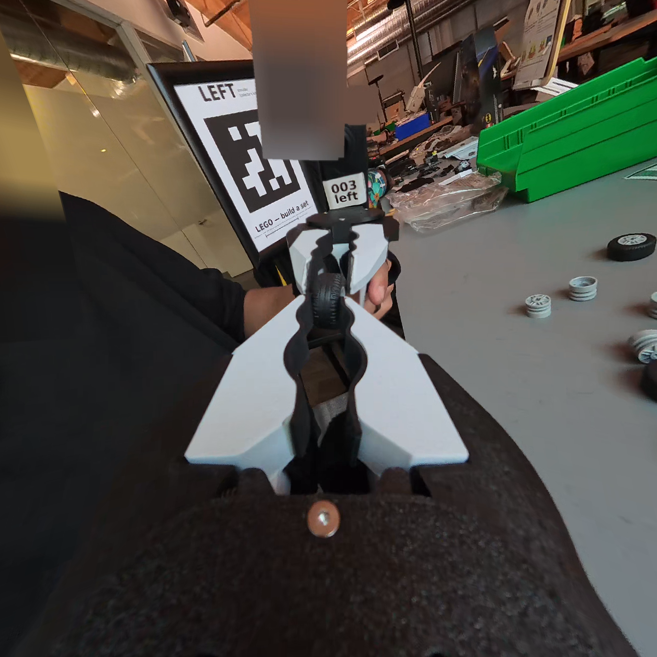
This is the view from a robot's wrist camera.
Prompt: Find the depth of the surface at (245,436).
Response: 2.7 inches

Prompt: The surface at (394,459) is how far from the surface at (365,430)?
Response: 0.4 inches

Prompt: If I'm looking through this camera, how far away is the surface at (394,459)?
Response: 2.6 inches

Prompt: From where this photo was taken, how far away is the surface at (157,363)?
Response: 11.1 inches

Prompt: What's the z-distance of the surface at (530,22) from the camera?
Response: 35.9 inches

Prompt: Which sits in front relative to the camera, the surface at (365,430) or the surface at (472,347)?
Response: the surface at (365,430)

Prompt: From the camera's point of view, is the surface at (369,457) more than 6.6 inches away?
Response: nope

Prompt: If you stretched a string from the surface at (369,457) straight to the surface at (157,363), how long would it be?
Response: 11.1 inches

